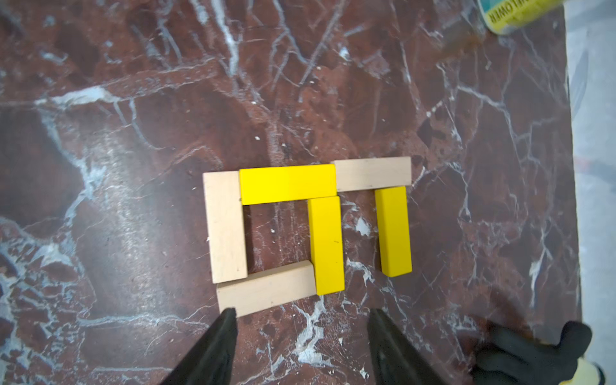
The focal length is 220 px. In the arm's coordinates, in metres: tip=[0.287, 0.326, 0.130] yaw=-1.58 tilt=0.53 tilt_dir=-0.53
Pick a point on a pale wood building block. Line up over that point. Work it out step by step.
Pale wood building block: at (379, 173)
Going straight down, the gripper lands at: (267, 245)
Gap right in the image ≈ 0.114 m
Gap up in the image ≈ 0.069 m
Image right, in the arm's axes = (cos(yaw), sin(yaw)) = (cos(-1.58), sin(-1.58)) = (-0.009, -1.000)
Image up, in the arm's axes = (-sin(yaw), cos(yaw)) = (1.000, -0.009)
Move = gap right × image right + gap up × image up = 0.114 × (-0.009, -1.000) + 0.069 × (1.000, -0.009) = (0.068, -0.115) m
Goal = tip + move = (0.287, 0.326) + (0.068, -0.115) = (0.355, 0.211) m
Distance to move = √(0.068² + (-0.115)²) = 0.134 m
Lined up before the move (within 0.02 m)? 0.134 ≥ 0.02, so no
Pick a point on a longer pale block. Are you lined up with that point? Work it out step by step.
Longer pale block: at (221, 183)
Going straight down, the gripper lands at: (267, 245)
Gap right in the image ≈ -0.042 m
Gap up in the image ≈ 0.057 m
Image right, in the arm's axes = (cos(yaw), sin(yaw)) = (cos(-1.58), sin(-1.58)) = (-0.009, -1.000)
Image up, in the arm's axes = (-sin(yaw), cos(yaw)) = (1.000, -0.009)
Move = gap right × image right + gap up × image up = -0.042 × (-0.009, -1.000) + 0.057 × (1.000, -0.009) = (0.057, 0.041) m
Goal = tip + move = (0.287, 0.326) + (0.057, 0.041) = (0.344, 0.367) m
Distance to move = √(0.057² + 0.041²) = 0.070 m
Lined up (within 0.02 m)? 0.070 ≥ 0.02, so no
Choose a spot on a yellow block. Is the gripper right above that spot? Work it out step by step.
Yellow block: at (392, 211)
Going straight down, the gripper lands at: (267, 245)
Gap right in the image ≈ 0.132 m
Gap up in the image ≈ 0.031 m
Image right, in the arm's axes = (cos(yaw), sin(yaw)) = (cos(-1.58), sin(-1.58)) = (-0.009, -1.000)
Image up, in the arm's axes = (-sin(yaw), cos(yaw)) = (1.000, -0.009)
Move = gap right × image right + gap up × image up = 0.132 × (-0.009, -1.000) + 0.031 × (1.000, -0.009) = (0.030, -0.132) m
Goal = tip + move = (0.287, 0.326) + (0.030, -0.132) = (0.317, 0.194) m
Distance to move = √(0.030² + (-0.132)²) = 0.135 m
Lined up (within 0.02 m)? 0.135 ≥ 0.02, so no
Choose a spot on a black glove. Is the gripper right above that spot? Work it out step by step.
Black glove: at (520, 361)
Going straight down, the gripper lands at: (267, 245)
Gap right in the image ≈ 0.338 m
Gap up in the image ≈ -0.160 m
Image right, in the arm's axes = (cos(yaw), sin(yaw)) = (cos(-1.58), sin(-1.58)) = (-0.009, -1.000)
Image up, in the arm's axes = (-sin(yaw), cos(yaw)) = (1.000, -0.009)
Move = gap right × image right + gap up × image up = 0.338 × (-0.009, -1.000) + (-0.160) × (1.000, -0.009) = (-0.163, -0.337) m
Goal = tip + move = (0.287, 0.326) + (-0.163, -0.337) = (0.124, -0.011) m
Distance to move = √((-0.163)² + (-0.337)²) = 0.374 m
Lined up (within 0.02 m)? 0.374 ≥ 0.02, so no
